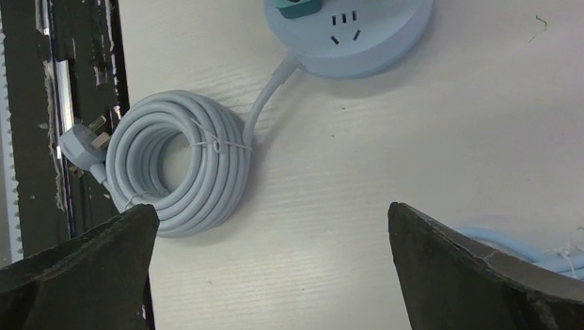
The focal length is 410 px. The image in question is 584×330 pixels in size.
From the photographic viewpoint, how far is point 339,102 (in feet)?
0.96

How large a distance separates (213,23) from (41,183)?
0.663ft

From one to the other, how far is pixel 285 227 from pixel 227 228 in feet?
0.15

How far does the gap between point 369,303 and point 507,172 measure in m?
0.12

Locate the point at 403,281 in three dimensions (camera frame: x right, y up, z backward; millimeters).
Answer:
(36, -38, -133)

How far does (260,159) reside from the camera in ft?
0.99

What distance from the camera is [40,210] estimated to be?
0.34 metres

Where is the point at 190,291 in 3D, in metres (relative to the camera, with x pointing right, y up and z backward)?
(-0.078, -0.097, -0.307)

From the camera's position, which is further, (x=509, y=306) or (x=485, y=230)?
(x=485, y=230)

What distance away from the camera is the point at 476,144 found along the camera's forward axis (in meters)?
0.27

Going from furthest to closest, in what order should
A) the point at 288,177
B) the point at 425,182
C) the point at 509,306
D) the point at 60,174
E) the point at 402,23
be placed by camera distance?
the point at 60,174 → the point at 288,177 → the point at 425,182 → the point at 402,23 → the point at 509,306

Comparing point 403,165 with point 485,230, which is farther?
point 403,165

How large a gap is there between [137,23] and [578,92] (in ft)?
1.07

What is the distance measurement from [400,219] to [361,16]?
16.0cm

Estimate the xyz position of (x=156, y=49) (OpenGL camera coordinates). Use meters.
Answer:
(-0.112, 0.096, -0.330)

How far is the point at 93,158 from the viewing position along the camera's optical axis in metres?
0.31

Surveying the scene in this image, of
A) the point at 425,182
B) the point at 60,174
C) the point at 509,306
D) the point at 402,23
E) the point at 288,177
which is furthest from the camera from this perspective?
the point at 60,174

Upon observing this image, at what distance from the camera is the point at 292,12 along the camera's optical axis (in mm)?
258

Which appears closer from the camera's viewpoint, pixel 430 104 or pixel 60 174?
pixel 430 104

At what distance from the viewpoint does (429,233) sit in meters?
0.11

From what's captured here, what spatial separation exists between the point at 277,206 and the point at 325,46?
0.382 ft

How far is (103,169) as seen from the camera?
31.4cm

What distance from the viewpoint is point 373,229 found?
0.920ft
